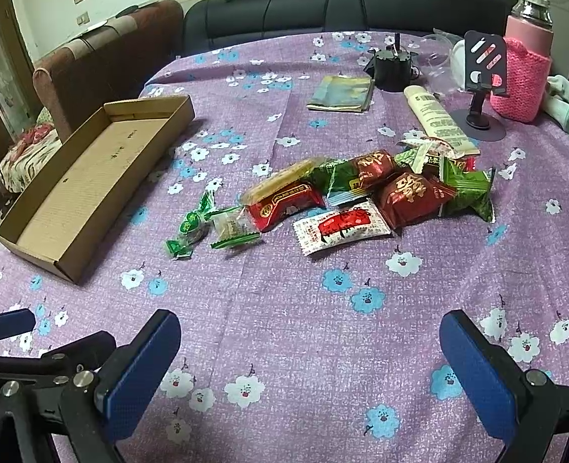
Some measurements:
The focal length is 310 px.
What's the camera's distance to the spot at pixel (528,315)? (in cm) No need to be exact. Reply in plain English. Roughly 17 centimetres from the viewpoint.
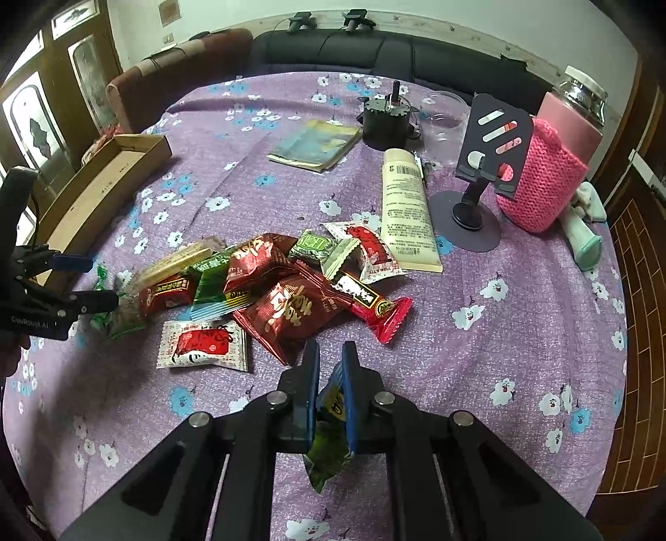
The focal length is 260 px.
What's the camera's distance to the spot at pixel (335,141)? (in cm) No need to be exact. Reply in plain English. Roughly 28 centimetres from the viewpoint.
